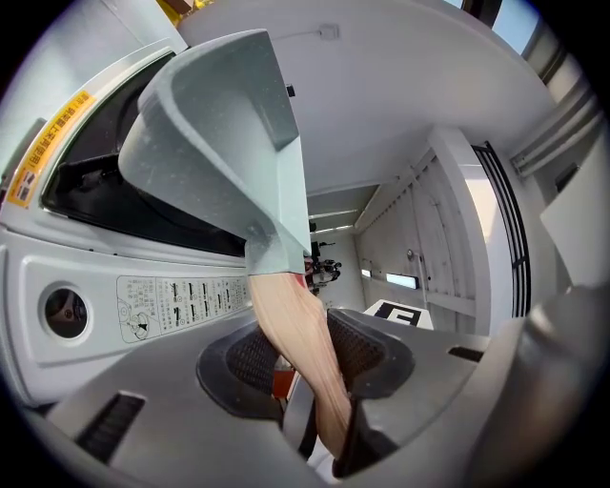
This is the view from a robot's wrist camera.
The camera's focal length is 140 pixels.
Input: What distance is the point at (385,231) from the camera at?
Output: ~3.3m
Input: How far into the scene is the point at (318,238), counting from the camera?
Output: ~4.7m
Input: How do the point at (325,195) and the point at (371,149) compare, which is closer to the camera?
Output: The point at (371,149)
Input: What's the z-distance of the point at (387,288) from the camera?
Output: ~3.5m
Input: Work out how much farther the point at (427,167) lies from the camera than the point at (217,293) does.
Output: ~1.3m
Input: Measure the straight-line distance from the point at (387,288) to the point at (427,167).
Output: ~3.1m
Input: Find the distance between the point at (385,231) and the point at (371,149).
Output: ~2.4m
